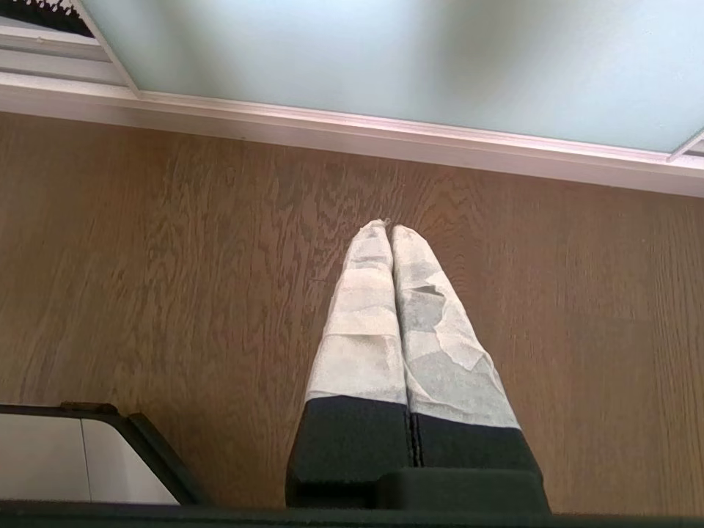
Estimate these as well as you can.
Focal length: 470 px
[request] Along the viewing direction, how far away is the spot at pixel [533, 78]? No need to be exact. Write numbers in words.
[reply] Fifty-nine centimetres
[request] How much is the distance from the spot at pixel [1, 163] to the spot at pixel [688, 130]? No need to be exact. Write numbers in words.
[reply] One hundred six centimetres
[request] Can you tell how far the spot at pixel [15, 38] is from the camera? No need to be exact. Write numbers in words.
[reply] Seventy-six centimetres
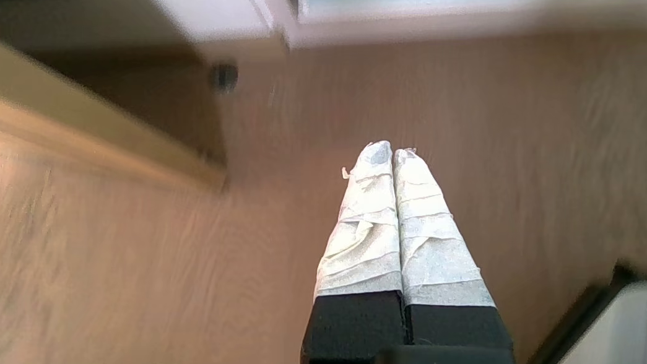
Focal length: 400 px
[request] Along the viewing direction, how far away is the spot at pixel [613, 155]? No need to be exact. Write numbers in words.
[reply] Sixty-seven centimetres
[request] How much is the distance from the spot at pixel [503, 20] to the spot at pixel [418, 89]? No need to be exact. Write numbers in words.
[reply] Twenty centimetres
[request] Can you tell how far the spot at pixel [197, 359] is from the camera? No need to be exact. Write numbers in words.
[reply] Seventy-three centimetres
